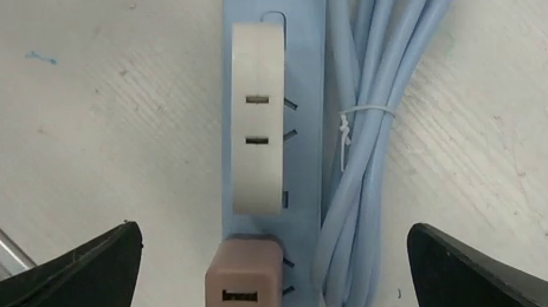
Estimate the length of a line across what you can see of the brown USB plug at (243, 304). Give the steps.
Actual span ~ 2.6 cm
Endpoints: (206, 303), (281, 305)
Span in the image = sqrt((281 - 206)**2 + (305 - 303)**2) = 75 px
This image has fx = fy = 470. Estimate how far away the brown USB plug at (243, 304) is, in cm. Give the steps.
Distance from the camera = focal length * actual span / span in the image = 470 * 2.6 / 75 = 16.3 cm
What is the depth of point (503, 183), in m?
0.222
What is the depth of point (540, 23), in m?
0.212
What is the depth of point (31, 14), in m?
0.228
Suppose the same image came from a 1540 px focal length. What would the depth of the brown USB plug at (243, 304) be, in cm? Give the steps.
Distance from the camera = focal length * actual span / span in the image = 1540 * 2.6 / 75 = 53.4 cm
